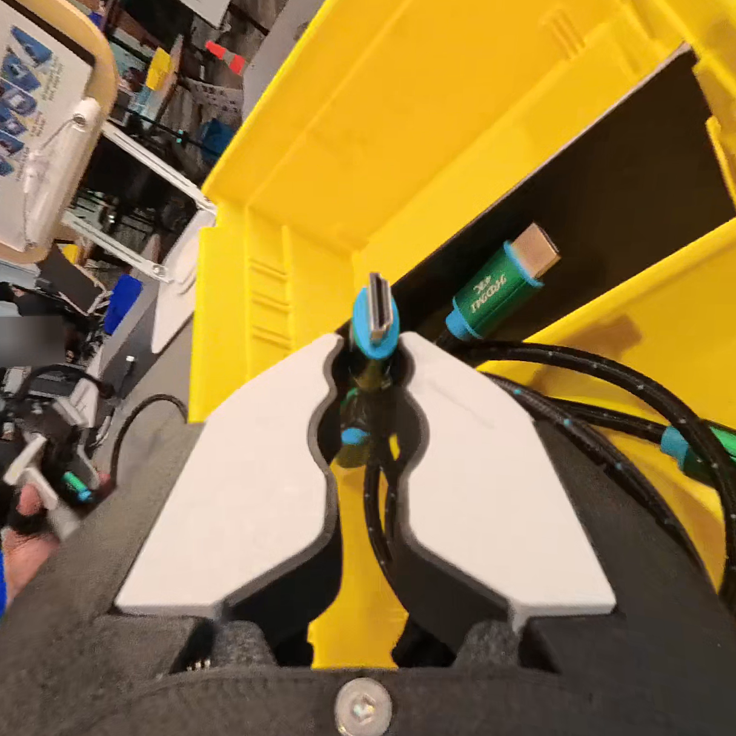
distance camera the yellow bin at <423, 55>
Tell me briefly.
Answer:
The yellow bin at <423, 55> has a depth from the camera of 23.3 centimetres.
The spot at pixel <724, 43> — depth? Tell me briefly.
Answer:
The distance from the camera to the spot at pixel <724, 43> is 9.3 centimetres.
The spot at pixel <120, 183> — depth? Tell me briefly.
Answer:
In camera coordinates, the spot at pixel <120, 183> has a depth of 388.8 centimetres.
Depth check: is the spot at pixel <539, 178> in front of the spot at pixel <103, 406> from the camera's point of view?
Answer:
Yes
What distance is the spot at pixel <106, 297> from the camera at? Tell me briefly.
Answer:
The estimated depth of the spot at pixel <106, 297> from the camera is 302.7 centimetres.
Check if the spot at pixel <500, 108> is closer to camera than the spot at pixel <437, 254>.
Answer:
No
